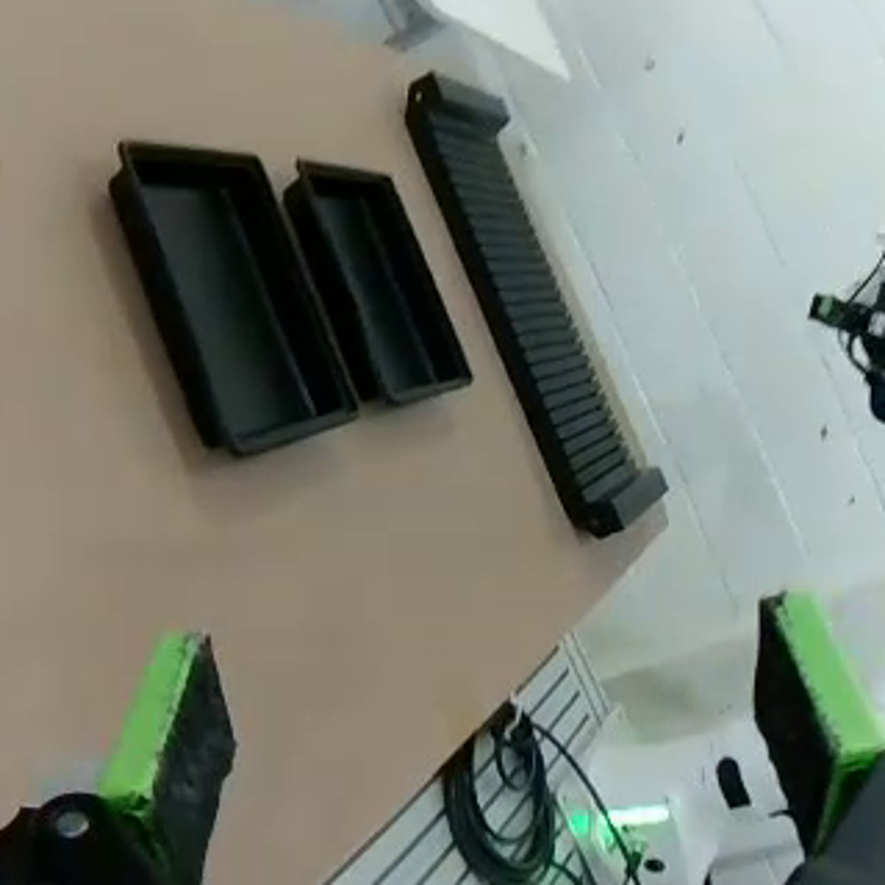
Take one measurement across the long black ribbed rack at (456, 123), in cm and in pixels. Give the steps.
Real size ≈ 46.9 cm
Edge pixels: (436, 76), (626, 522)
Apparent size = √((626 - 436)² + (522 - 76)²) = 485 px
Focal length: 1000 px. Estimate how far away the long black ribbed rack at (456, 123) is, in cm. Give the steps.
Depth = focal length · real size / apparent size = 1000 · 46.9 / 485 = 96.7 cm
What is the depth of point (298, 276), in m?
0.640
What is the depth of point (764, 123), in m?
2.032
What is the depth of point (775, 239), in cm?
202.9
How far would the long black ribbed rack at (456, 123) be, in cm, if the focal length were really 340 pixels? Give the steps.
Depth = focal length · real size / apparent size = 340 · 46.9 / 485 = 32.9 cm
